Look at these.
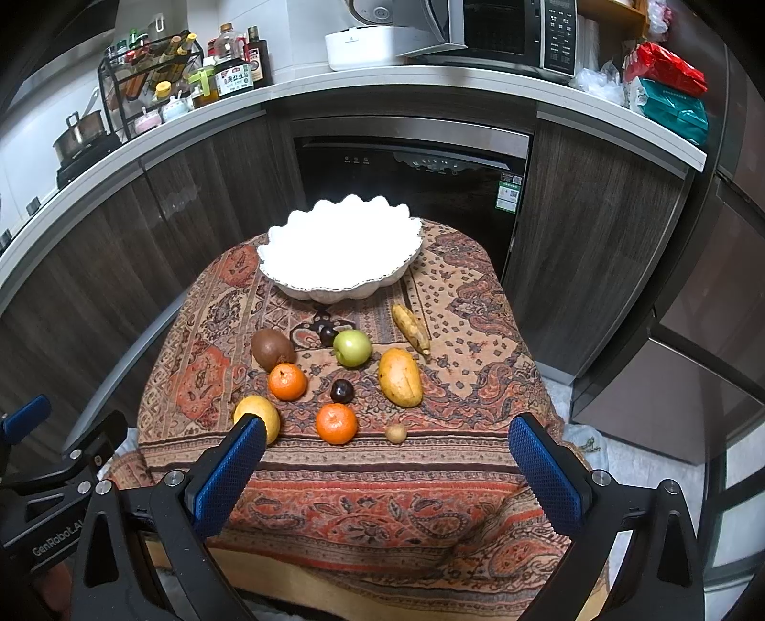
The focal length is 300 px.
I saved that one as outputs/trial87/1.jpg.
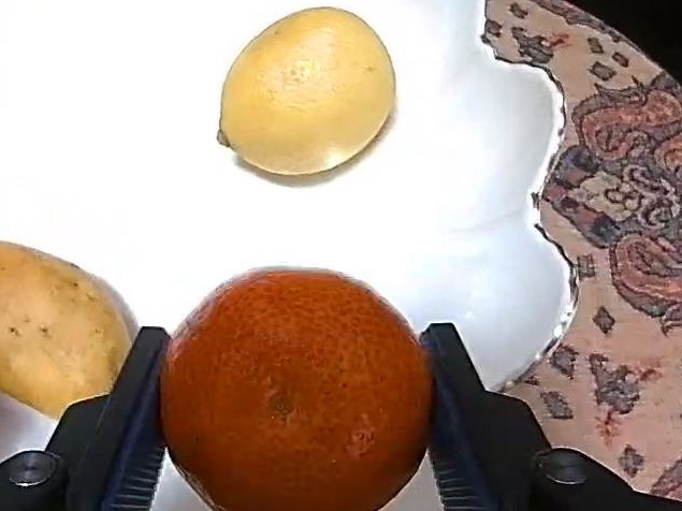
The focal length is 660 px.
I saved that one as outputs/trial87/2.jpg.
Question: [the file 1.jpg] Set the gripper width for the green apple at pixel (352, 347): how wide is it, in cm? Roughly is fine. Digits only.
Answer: 5

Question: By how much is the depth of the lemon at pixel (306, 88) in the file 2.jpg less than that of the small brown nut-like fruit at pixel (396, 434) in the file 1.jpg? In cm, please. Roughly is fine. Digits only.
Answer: 9

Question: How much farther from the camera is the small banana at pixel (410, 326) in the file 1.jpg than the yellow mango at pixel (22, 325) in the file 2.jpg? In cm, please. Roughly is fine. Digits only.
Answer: 20

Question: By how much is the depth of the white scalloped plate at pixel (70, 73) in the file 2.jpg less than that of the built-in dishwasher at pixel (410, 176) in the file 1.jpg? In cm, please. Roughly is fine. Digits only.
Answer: 33

